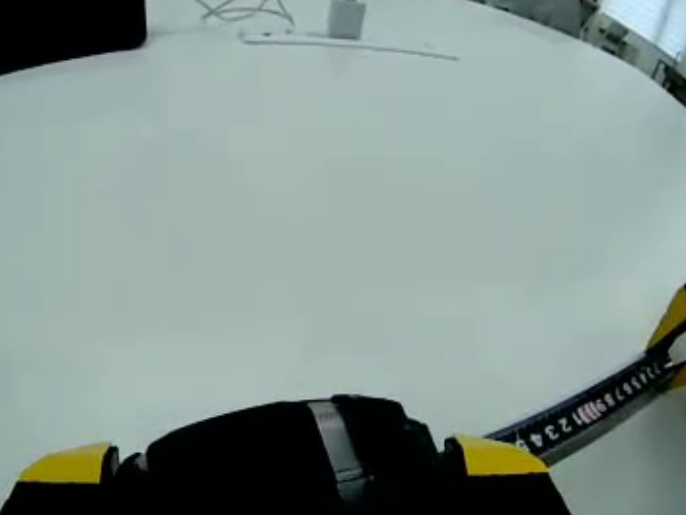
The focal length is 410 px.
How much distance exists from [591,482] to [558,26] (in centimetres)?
185.5

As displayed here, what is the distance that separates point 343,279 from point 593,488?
175 millimetres

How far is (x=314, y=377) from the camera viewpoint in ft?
0.573

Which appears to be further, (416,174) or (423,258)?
(416,174)

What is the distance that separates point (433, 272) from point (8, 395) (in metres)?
0.225

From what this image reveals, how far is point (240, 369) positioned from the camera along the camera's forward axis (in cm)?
16.9

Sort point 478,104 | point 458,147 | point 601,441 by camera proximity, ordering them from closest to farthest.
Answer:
point 601,441
point 458,147
point 478,104

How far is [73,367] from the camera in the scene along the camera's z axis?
5.80 inches

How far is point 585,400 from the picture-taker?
18.3 cm

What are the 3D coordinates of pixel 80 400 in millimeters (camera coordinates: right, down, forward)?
(-107, 61, 140)

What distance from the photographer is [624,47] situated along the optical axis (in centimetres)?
356.0

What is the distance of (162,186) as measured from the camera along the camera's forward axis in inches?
9.12

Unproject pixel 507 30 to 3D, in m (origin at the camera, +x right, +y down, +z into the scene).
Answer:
(0.392, -0.514, 0.798)

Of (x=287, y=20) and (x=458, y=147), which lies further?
(x=287, y=20)

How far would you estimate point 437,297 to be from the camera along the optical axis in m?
0.219

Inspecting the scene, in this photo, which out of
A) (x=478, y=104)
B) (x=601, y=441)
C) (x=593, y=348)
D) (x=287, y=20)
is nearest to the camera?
(x=601, y=441)

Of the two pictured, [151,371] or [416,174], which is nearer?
[151,371]

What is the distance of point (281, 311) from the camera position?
0.193 meters

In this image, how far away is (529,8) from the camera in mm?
1389

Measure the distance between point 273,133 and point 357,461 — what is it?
0.255m

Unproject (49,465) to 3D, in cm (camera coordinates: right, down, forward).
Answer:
(-7.0, 5.2, 7.3)

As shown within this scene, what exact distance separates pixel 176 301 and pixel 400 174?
177mm
